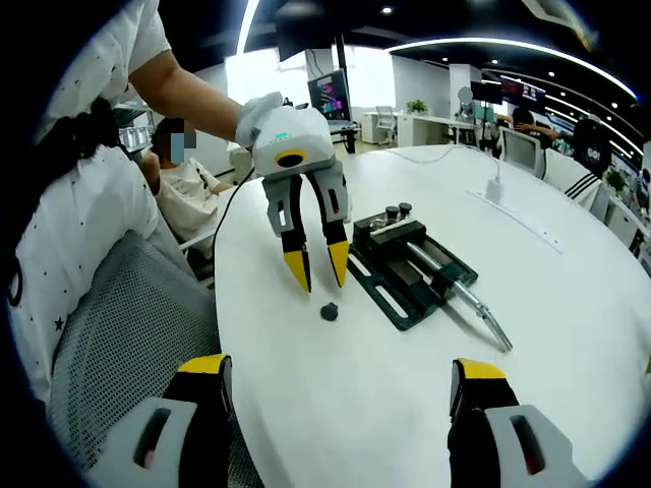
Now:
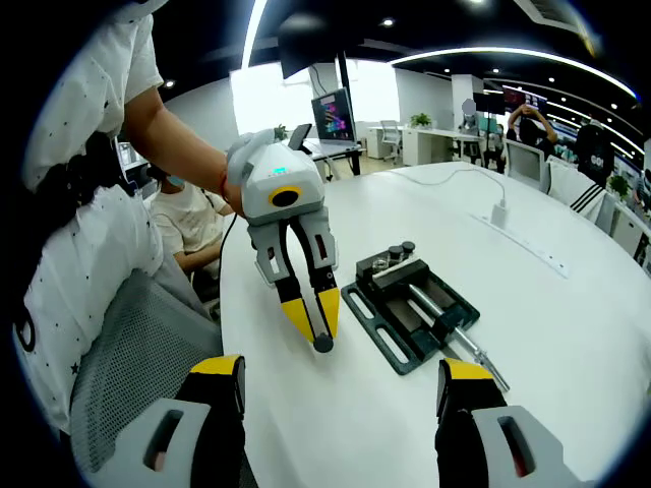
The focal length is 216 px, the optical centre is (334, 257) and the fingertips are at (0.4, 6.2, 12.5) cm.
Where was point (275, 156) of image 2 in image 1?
[283, 118]
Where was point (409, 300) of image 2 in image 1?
[406, 260]
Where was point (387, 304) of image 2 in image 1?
[384, 261]
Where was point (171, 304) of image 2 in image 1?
[164, 266]
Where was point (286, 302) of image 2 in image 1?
[288, 253]
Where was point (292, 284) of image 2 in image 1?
[297, 236]
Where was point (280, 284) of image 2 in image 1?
[285, 235]
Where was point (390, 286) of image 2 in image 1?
[387, 242]
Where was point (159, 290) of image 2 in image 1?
[152, 251]
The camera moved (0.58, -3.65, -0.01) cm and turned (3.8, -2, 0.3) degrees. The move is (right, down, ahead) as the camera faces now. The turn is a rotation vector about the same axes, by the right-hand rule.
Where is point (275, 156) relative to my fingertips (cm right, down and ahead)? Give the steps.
Match in image 1: (283, 118)
Lens distortion: too large to triangulate
Depth ≈ 16.3 cm
Right of the camera ≈ -5.0 cm
Down from the camera ≈ -8.6 cm
Offset = (right, down, depth) - fingertips = (-5.0, -8.6, 16.3) - (0.4, 6.2, 12.5) = (-5.4, -14.8, 3.8) cm
Between the fingers? no
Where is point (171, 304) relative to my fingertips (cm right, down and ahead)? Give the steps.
Match in image 1: (164, 266)
Lens distortion: too large to triangulate
Depth ≈ 22.3 cm
Right of the camera ≈ -21.7 cm
Down from the camera ≈ 6.2 cm
Offset = (right, down, depth) - fingertips = (-21.7, 6.2, 22.3) - (0.4, 6.2, 12.5) = (-22.1, 0.0, 9.8) cm
Between the fingers? no
